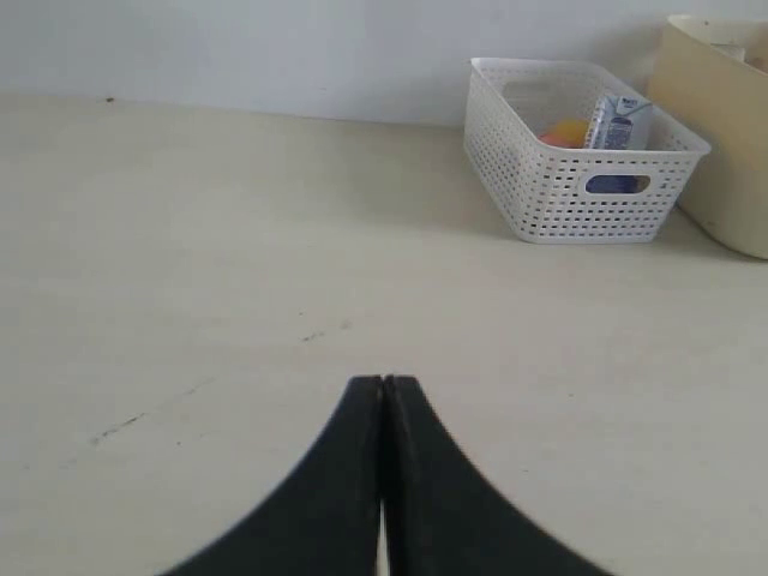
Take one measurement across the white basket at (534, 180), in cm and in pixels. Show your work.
Real size ≈ 21.9 cm
Edge pixels: (465, 148), (699, 159)
Apparent size = √((699 - 465)² + (159 - 148)²) = 234 px
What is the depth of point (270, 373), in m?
0.347
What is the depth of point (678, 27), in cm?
60.4
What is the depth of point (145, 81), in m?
0.633
